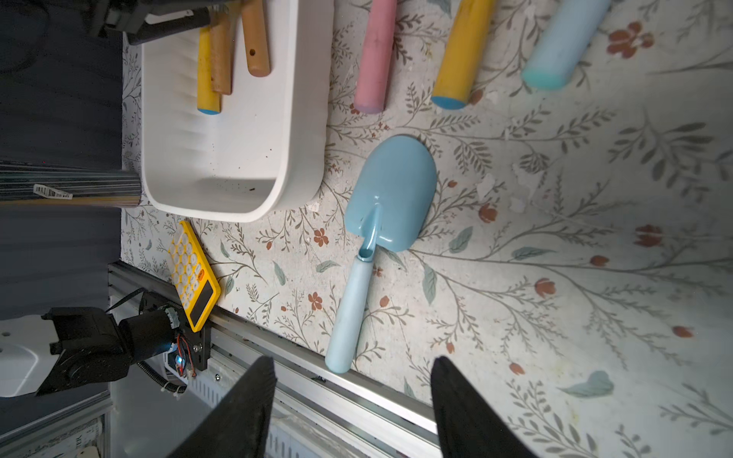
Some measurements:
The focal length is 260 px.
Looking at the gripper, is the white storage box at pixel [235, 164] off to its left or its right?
left
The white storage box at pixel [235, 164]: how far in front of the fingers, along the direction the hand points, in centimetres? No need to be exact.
~26cm
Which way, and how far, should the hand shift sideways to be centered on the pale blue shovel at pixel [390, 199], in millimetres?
right: 27mm
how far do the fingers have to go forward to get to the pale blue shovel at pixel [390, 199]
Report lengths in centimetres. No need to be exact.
~13cm
